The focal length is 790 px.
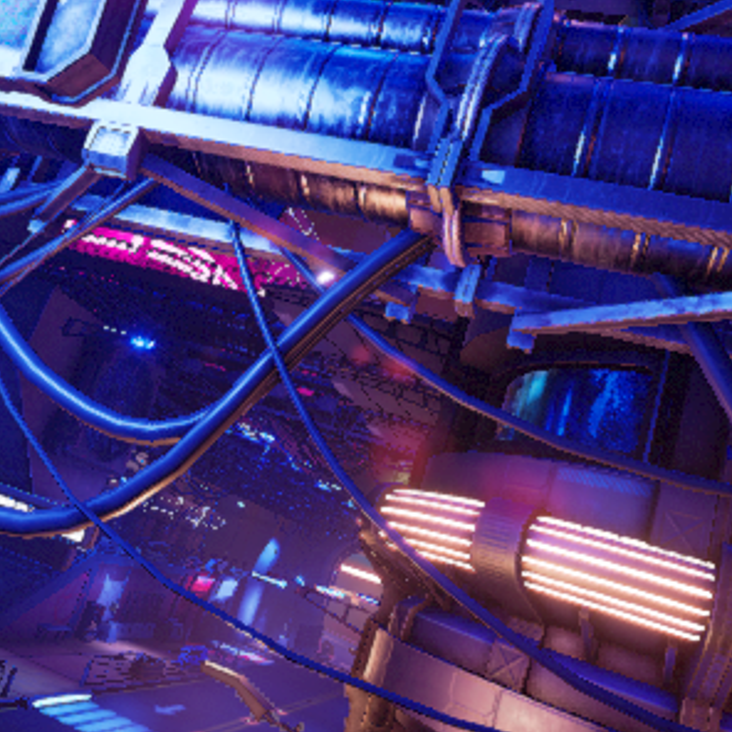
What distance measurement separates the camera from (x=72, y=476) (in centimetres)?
2777

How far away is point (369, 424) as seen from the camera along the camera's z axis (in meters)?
25.2

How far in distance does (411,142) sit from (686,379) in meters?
4.94

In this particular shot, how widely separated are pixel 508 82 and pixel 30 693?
32739mm

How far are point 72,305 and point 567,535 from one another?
21.1 meters

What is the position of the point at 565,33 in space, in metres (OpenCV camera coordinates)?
(1.63, -2.75, 6.37)

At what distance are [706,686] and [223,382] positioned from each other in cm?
3502

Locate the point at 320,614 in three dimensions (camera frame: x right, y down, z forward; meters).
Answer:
(-4.21, 21.87, 72.23)

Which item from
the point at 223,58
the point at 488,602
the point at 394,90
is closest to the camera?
the point at 394,90

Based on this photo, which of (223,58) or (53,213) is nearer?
(223,58)

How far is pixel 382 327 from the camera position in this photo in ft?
49.8

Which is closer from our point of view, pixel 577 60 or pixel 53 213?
pixel 577 60

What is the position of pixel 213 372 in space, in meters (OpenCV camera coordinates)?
(-7.91, 0.19, 40.78)

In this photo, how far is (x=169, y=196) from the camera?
8192mm

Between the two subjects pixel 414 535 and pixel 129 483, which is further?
pixel 414 535

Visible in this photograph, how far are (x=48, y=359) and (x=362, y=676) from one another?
17.4 metres

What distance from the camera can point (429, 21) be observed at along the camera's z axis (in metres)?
6.68

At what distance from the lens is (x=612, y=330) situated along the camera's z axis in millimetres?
6529

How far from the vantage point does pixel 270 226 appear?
6.29 m

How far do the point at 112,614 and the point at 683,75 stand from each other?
155 ft

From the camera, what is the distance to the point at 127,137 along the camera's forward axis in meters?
5.69

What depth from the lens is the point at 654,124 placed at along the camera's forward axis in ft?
17.0

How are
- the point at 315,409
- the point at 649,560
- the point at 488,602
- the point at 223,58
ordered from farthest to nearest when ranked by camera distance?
the point at 315,409
the point at 488,602
the point at 649,560
the point at 223,58
